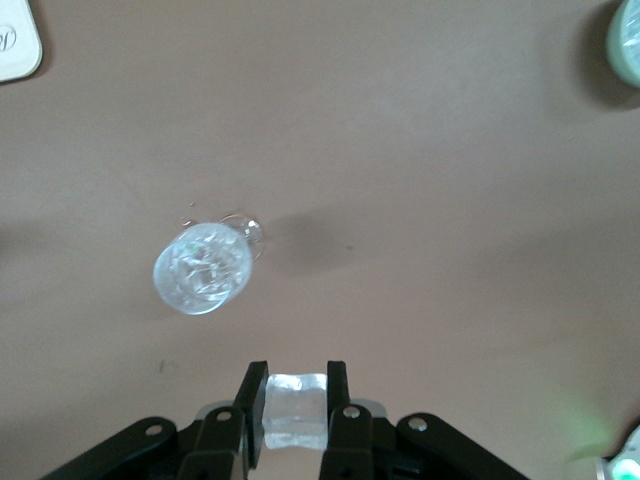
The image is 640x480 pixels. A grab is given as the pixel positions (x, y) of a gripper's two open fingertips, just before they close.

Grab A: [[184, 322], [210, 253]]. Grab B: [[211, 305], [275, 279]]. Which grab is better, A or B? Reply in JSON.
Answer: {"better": "A", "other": "finger_hits_object"}

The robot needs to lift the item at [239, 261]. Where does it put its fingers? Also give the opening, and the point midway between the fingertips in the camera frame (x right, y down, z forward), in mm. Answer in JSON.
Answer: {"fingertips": [[151, 265], [240, 303]], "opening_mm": 85, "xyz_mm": [-112, 39, 346]}

